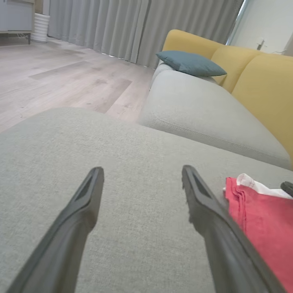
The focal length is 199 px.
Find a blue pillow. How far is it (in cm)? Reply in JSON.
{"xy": [190, 63], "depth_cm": 159.8}
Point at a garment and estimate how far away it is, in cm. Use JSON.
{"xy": [271, 228], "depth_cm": 21.6}
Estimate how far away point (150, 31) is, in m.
3.30
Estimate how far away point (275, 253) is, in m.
0.20
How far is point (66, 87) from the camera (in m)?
1.59
